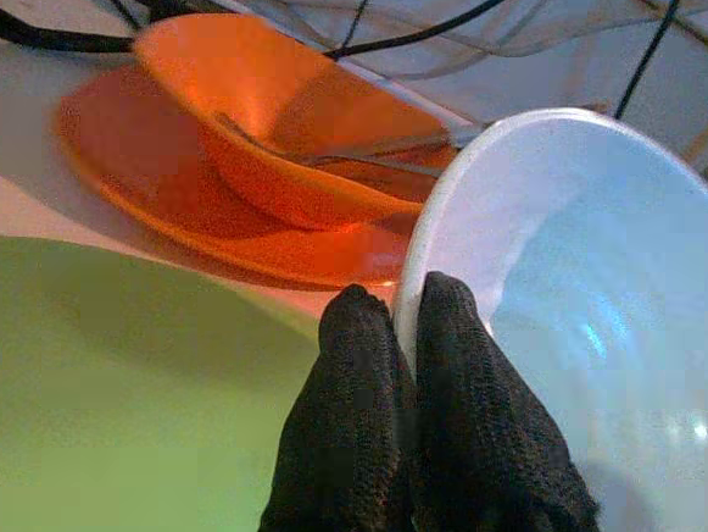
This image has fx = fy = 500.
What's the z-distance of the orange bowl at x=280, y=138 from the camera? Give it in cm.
About 34 cm.
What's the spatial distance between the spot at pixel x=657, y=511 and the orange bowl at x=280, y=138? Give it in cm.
About 29 cm.
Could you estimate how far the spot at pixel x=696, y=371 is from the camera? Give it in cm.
About 17 cm.
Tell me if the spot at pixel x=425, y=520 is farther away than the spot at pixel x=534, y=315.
No.
